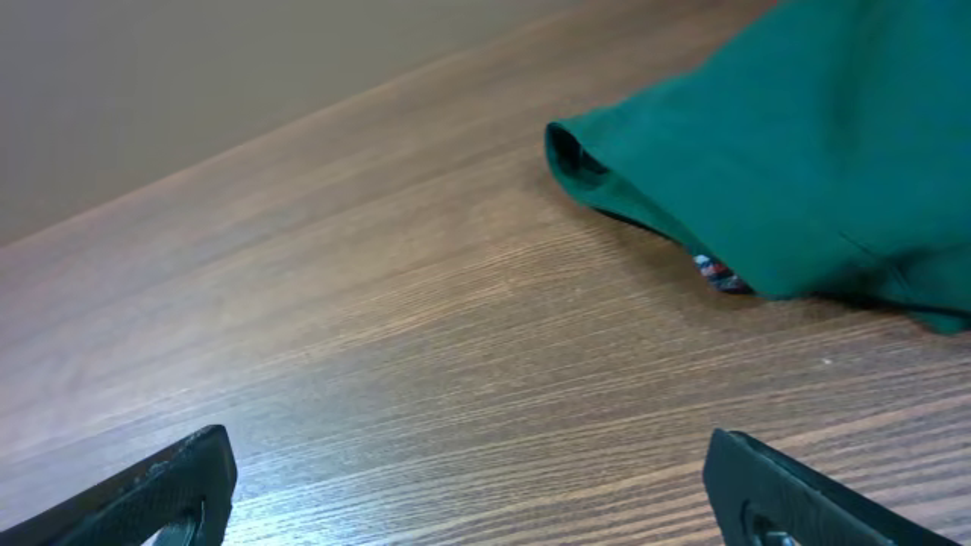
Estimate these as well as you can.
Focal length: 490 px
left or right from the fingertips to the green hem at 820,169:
right
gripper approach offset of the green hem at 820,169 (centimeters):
15
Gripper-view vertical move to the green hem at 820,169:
up
